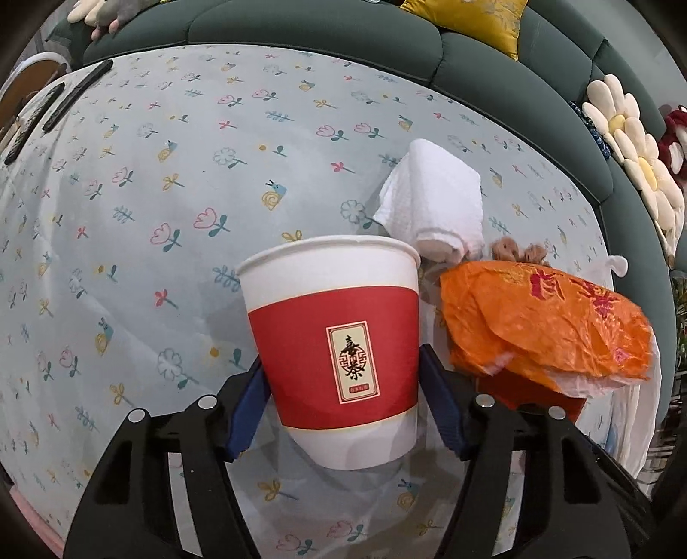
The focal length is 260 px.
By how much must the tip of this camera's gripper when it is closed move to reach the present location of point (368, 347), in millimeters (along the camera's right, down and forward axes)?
(9, -11, -42)

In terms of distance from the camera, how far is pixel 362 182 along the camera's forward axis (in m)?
0.166

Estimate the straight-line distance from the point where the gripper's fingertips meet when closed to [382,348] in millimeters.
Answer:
43

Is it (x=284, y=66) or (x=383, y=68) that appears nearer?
(x=284, y=66)

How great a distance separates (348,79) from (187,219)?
204 mm

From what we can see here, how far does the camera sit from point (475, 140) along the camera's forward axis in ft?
0.701

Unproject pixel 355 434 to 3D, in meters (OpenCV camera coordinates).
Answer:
(0.004, 0.056, 0.084)

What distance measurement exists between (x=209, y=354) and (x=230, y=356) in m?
0.011

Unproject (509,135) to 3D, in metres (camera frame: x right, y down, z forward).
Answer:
(0.198, -0.172, 0.238)

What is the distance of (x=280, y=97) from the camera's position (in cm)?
18.3

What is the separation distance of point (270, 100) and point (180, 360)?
0.204m

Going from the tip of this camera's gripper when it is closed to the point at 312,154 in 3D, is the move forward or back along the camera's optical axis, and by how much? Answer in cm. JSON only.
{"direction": "forward", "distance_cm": 3.6}

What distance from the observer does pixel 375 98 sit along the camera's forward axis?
0.669 feet

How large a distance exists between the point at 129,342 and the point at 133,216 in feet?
0.265

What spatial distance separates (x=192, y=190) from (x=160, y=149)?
5.9 centimetres

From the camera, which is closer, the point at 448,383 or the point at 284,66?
the point at 448,383

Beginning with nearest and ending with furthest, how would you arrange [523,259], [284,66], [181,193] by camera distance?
[181,193] → [523,259] → [284,66]

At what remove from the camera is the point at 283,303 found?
0.090 meters

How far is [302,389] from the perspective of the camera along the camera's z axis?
8.7 centimetres

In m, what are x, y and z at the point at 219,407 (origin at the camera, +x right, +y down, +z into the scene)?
(-0.040, 0.042, 0.072)

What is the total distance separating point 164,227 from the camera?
0.428ft

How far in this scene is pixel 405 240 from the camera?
0.137 meters

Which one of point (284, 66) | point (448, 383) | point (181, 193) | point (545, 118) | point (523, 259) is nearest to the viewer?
point (448, 383)

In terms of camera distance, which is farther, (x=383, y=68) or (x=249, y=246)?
(x=383, y=68)

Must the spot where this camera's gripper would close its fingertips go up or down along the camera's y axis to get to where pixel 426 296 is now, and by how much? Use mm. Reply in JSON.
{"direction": "up", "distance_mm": 25}

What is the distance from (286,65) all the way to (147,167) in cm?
17.6

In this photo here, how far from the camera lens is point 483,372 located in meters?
0.108
